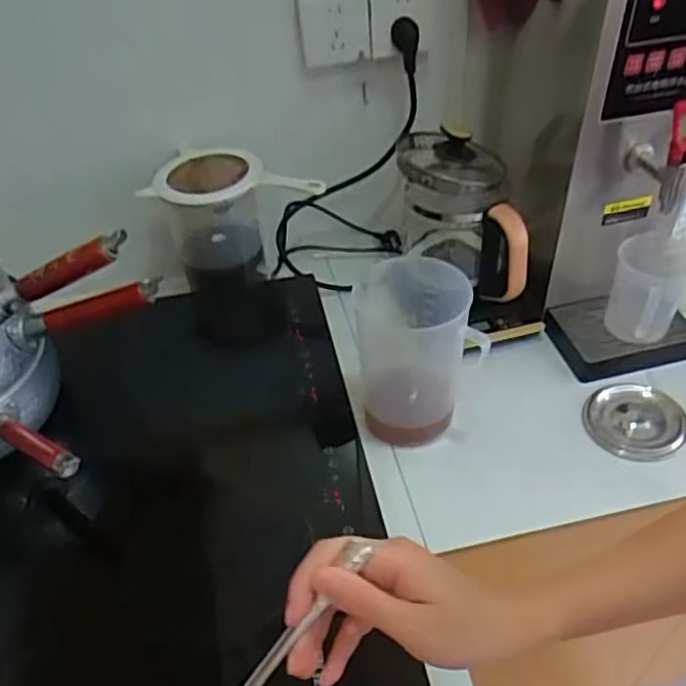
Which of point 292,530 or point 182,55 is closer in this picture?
point 292,530

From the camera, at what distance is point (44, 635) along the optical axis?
2.560 feet

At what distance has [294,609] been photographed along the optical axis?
33.3 centimetres

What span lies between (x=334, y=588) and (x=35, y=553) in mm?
620

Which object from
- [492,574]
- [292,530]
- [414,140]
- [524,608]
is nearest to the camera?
[524,608]

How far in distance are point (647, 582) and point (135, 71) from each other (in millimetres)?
1071

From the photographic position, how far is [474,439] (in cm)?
87.9

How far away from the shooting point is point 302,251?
3.983 feet

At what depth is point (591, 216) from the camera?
944 millimetres

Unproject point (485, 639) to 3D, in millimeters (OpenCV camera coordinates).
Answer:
(75, 155, 326)

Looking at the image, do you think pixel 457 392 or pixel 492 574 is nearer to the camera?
pixel 492 574

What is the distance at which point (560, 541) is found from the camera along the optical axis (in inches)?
29.64

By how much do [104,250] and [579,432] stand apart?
24.01 inches

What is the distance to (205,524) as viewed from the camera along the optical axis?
2.983ft

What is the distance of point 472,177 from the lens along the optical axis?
101.8 cm

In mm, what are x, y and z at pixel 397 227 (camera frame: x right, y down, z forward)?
(99, -185, 1213)

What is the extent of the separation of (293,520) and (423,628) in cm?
62.8

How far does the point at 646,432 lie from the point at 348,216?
592mm

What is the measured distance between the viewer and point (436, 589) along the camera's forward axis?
336 mm

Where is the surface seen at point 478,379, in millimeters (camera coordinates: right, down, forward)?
(186, 55, 911)

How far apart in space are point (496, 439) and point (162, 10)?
733 mm

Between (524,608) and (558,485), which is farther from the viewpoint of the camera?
(558,485)

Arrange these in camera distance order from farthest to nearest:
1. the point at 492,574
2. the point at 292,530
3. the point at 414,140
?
the point at 414,140
the point at 292,530
the point at 492,574
